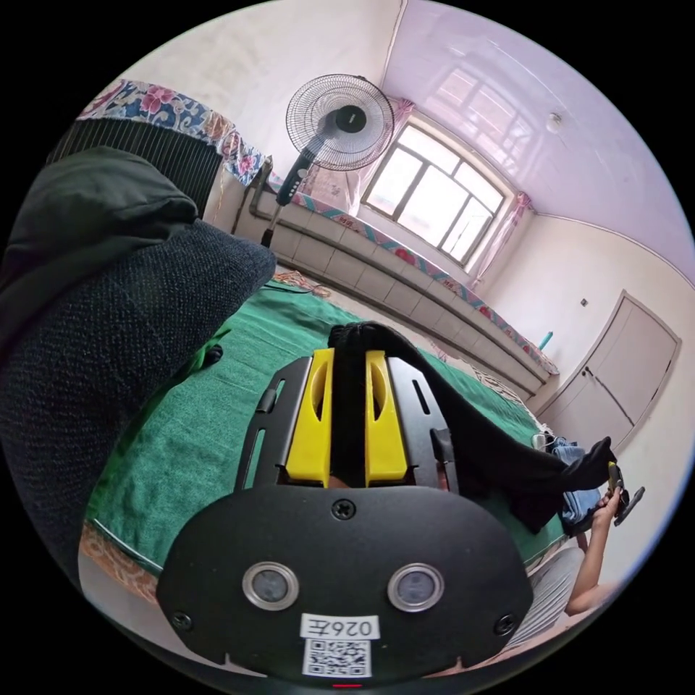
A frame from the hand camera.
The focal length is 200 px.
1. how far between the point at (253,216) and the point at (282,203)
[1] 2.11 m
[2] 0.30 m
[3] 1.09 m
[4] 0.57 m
4
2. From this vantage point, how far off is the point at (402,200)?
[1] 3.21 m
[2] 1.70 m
1
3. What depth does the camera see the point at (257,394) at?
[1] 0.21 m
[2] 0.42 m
2
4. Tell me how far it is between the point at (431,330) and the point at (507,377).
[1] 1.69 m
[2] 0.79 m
1
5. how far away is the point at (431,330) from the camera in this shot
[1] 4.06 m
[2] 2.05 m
2
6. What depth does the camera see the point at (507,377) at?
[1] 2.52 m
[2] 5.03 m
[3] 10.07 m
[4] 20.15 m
1
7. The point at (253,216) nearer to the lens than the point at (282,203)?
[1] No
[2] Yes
1
